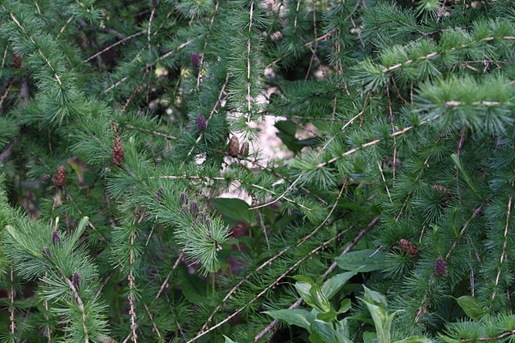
- est. length of the reddish pine cone located at (x=117, y=149) (centimetres): 4.7
- viewer distance to the reddish pine cone located at (x=117, y=149) (centimetres): 104.6
- the reddish pine cone located at (x=117, y=149) measured width (centimetres): 1.2
